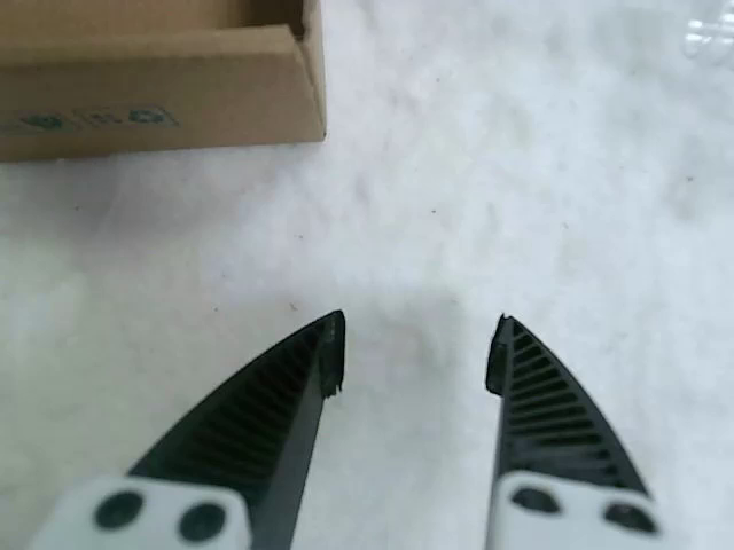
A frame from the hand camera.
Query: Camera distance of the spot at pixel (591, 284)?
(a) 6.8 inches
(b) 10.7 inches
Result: (a)
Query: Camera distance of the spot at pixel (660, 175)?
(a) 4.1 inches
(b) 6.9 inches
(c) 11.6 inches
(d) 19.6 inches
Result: (b)
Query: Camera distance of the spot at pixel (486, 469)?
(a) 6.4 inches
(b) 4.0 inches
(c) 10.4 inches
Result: (a)
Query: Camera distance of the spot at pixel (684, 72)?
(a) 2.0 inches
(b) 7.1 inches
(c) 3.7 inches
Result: (b)
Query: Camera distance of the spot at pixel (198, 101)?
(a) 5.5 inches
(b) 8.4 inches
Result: (a)
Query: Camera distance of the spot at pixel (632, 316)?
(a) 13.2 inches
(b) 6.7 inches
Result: (b)
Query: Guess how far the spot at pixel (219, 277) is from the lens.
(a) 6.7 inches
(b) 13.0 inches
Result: (a)
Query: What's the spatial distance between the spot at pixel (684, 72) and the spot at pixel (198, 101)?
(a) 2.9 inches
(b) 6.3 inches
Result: (b)
